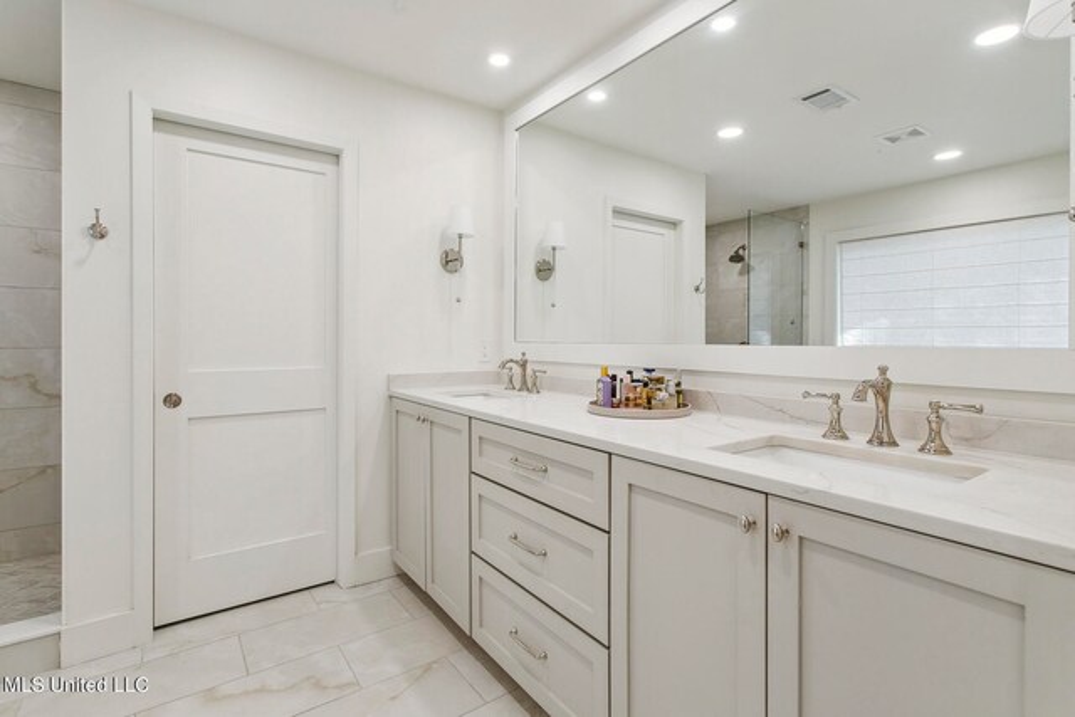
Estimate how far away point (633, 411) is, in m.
1.76
